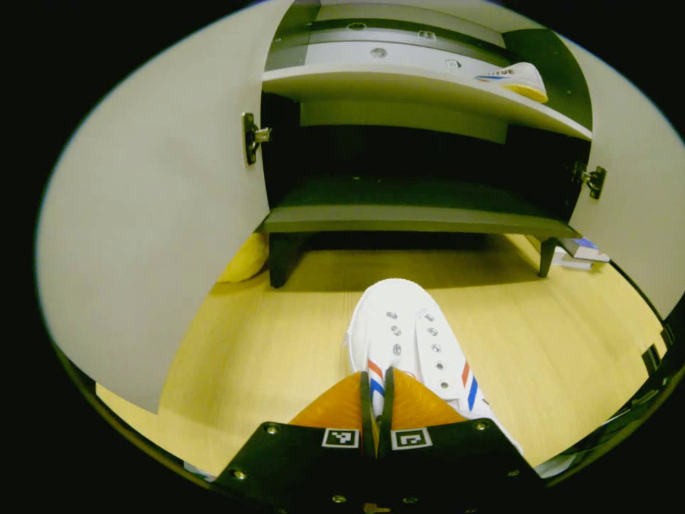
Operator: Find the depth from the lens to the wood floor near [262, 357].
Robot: Seen from the camera, the wood floor near [262, 357] lies at a depth of 20 cm.
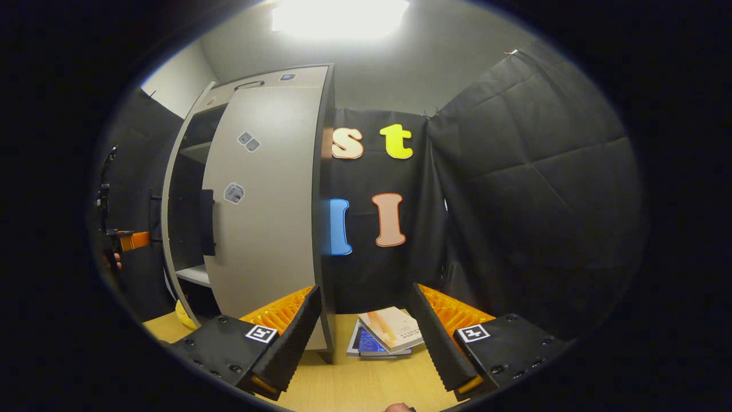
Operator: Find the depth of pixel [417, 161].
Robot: Seen from the camera, pixel [417, 161] lies at a depth of 104 cm.
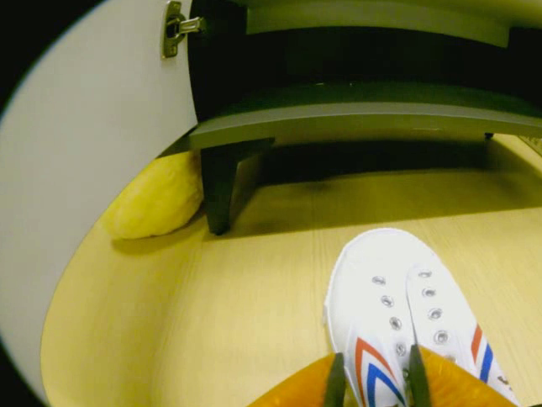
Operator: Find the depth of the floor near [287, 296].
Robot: Seen from the camera, the floor near [287, 296] lies at a depth of 18 cm.
